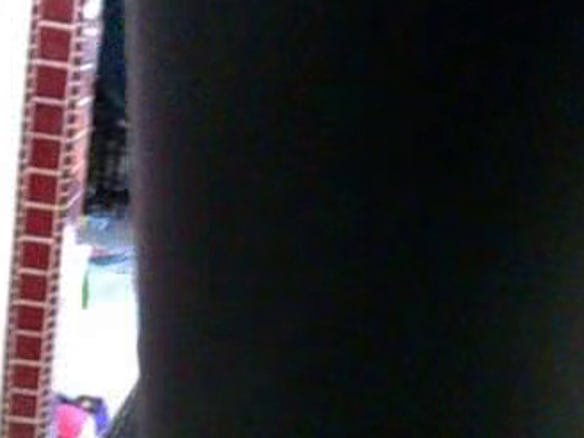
1. Tell me how far into the scene the dark handle at (353, 276) sits, measured from the camera. Roughly is fine.
6 centimeters.
2. how far past the spot at (232, 79) is the spot at (56, 333), depth-wise
Roughly is fine.
Roughly 99 centimeters.
3. what depth is the spot at (403, 182) at
Roughly is fine.
I'd estimate 6 centimeters.
